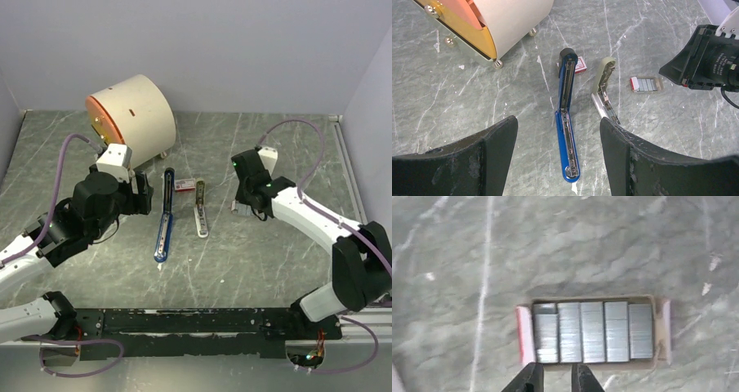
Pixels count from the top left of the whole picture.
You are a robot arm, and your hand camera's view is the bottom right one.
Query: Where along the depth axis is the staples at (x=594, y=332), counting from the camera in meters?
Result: I'd say 0.227 m.
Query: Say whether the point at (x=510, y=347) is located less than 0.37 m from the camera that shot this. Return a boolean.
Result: True
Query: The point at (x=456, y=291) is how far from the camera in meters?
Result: The camera is 0.242 m from the point at (x=456, y=291).
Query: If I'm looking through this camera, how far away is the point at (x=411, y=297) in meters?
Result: 0.246 m, roughly.
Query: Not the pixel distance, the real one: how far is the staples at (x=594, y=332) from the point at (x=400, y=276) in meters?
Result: That's roughly 0.122 m.
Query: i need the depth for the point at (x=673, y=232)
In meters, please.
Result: 0.226 m.
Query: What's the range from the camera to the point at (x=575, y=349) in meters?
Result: Close to 0.229 m.
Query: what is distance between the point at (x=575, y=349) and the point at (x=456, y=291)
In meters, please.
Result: Around 0.080 m, point to point.
